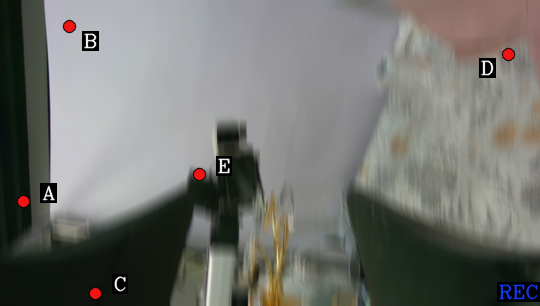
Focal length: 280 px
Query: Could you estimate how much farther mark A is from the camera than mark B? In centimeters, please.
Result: 161.3 cm
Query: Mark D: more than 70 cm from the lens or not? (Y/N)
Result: N
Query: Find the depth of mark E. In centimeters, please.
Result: 53.1 cm
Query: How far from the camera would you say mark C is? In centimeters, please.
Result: 6.7 cm
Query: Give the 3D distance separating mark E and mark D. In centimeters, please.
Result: 56.6 cm
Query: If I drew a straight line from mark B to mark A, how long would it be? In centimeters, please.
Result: 237.7 cm
